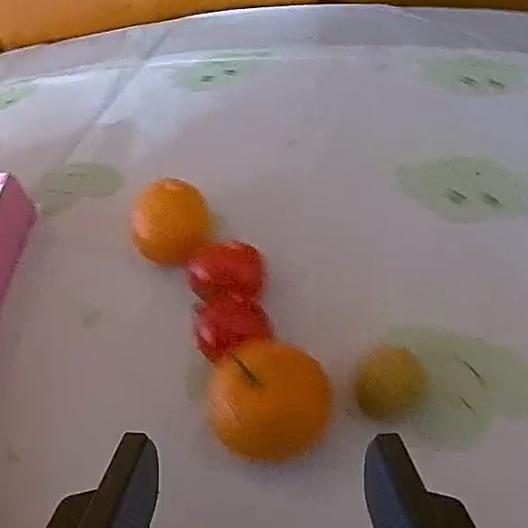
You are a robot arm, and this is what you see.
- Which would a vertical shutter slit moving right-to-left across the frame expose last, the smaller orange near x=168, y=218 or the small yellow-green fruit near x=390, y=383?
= the smaller orange
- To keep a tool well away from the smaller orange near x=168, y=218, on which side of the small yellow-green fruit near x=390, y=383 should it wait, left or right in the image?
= right
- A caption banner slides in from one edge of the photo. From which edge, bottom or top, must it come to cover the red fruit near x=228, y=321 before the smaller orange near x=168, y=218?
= bottom
